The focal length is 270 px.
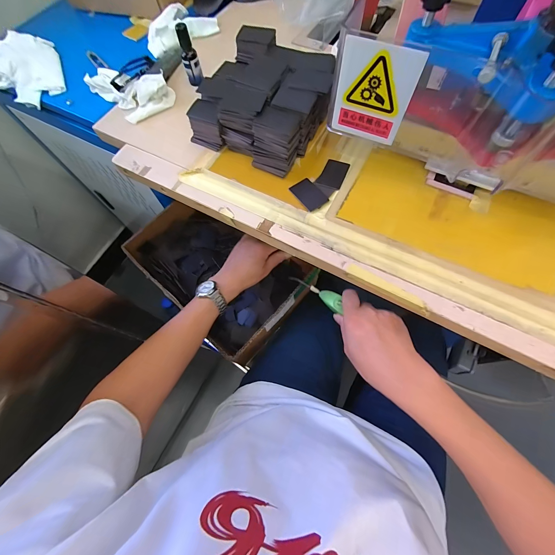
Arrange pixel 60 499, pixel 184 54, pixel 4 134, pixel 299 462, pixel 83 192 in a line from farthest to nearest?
pixel 83 192, pixel 4 134, pixel 184 54, pixel 299 462, pixel 60 499

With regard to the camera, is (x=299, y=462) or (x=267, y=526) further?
(x=299, y=462)

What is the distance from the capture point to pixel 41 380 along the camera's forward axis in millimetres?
552

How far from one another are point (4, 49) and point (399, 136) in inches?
31.68

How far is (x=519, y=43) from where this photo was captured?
247mm

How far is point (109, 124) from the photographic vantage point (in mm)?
488

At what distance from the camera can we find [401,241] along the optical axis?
1.151 ft

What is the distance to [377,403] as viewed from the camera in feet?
1.625

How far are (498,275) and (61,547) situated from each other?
46.4 centimetres

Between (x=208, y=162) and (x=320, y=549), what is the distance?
1.562 feet

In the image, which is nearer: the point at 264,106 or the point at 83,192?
the point at 264,106

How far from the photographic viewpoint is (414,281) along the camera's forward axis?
332 mm

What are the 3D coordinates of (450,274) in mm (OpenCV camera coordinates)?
(214, -4, 332)

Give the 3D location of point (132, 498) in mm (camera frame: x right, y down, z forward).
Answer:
(-124, 189, 228)

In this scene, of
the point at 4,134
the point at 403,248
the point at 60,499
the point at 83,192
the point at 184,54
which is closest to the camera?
the point at 60,499

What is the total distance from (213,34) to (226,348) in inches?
26.42

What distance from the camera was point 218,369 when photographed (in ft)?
3.484

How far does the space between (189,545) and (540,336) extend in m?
0.391

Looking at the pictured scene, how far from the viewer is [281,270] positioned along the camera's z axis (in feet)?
2.058

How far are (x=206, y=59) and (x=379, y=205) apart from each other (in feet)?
1.581

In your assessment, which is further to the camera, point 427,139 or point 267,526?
point 427,139

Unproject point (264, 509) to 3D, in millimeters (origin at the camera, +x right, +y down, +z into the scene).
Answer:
(-11, 198, 228)

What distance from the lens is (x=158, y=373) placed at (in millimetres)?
365
